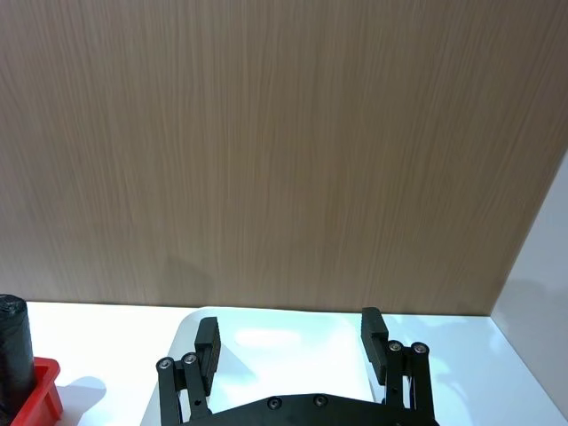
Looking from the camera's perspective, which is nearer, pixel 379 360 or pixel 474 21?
pixel 379 360

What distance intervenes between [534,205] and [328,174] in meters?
0.288

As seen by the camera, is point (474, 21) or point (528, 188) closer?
point (474, 21)

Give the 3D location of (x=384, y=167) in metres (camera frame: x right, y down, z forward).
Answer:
(0.131, -0.059, 0.445)

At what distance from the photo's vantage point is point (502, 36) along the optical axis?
0.373 meters

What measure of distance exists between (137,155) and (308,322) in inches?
11.49

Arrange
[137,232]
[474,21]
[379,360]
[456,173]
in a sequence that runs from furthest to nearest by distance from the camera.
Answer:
[137,232] → [456,173] → [474,21] → [379,360]

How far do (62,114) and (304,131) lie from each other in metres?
0.288

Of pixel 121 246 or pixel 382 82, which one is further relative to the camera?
pixel 121 246

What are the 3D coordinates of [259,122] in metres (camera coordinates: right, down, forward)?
(-0.027, -0.109, 0.417)

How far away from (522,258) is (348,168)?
298mm

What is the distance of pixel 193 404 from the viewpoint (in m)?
0.120

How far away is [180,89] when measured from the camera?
1.307 feet

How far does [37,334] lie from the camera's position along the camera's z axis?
0.497m

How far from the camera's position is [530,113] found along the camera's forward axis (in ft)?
1.353

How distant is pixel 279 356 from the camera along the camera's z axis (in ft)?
1.389

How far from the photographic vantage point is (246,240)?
0.500 meters

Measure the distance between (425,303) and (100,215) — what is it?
0.507 meters

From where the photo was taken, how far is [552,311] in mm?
449

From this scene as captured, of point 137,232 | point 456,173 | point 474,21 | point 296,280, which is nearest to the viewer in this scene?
point 474,21

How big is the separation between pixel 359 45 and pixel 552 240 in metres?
0.353

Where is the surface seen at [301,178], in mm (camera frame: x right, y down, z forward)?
(25, -45, 453)

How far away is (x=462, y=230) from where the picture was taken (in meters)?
0.492
